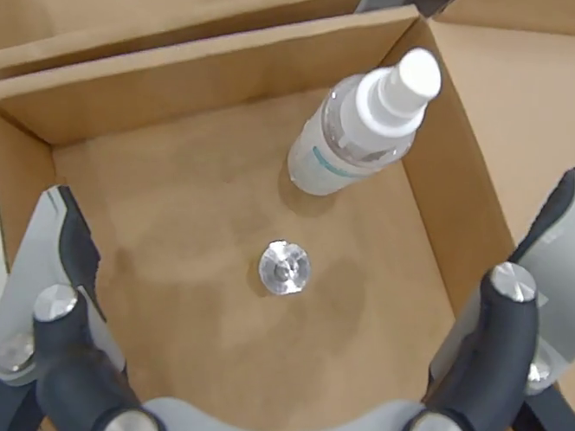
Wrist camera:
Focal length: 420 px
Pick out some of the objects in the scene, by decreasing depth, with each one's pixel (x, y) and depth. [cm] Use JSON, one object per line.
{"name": "silver metal part", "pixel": [284, 268], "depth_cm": 23.5}
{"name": "white spray bottle", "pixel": [366, 123], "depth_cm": 14.6}
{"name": "silver metal part", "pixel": [513, 281], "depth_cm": 8.3}

